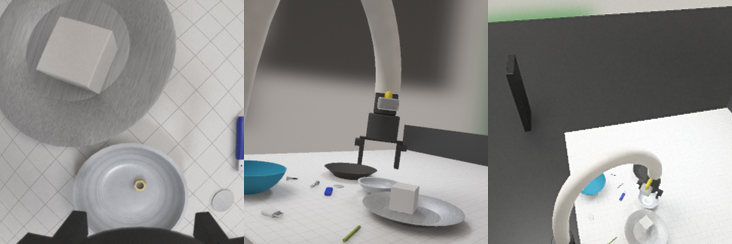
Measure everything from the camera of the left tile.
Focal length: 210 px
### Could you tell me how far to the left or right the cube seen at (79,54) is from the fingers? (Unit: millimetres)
43 millimetres to the left, approximately.

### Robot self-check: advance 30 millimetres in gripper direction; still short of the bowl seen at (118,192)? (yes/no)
Yes

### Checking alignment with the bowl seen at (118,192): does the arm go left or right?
It's left for the bowl seen at (118,192).

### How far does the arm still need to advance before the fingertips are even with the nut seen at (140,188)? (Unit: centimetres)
5.2 centimetres along the approach axis.

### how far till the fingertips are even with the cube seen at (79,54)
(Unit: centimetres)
Around 0.5 centimetres forward.

